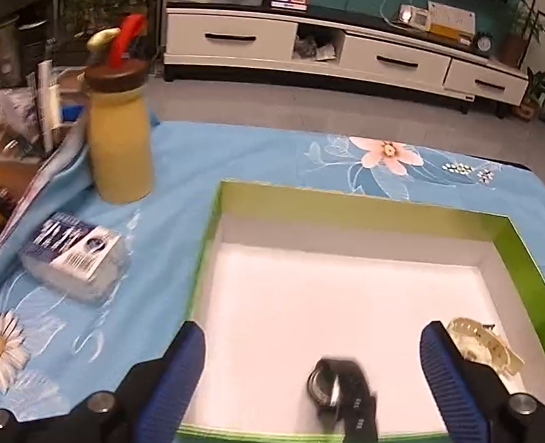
line length point (158, 52) to point (299, 357) (centimetres): 186.0
direct distance point (290, 388)–point (444, 83) (centimetres): 204.3
distance from point (65, 60) to point (375, 338) (centimetres): 169.2
lens-to-point (65, 60) distance (centimetres): 140.7
point (299, 357) depth (from camera) (centimetres): 27.5
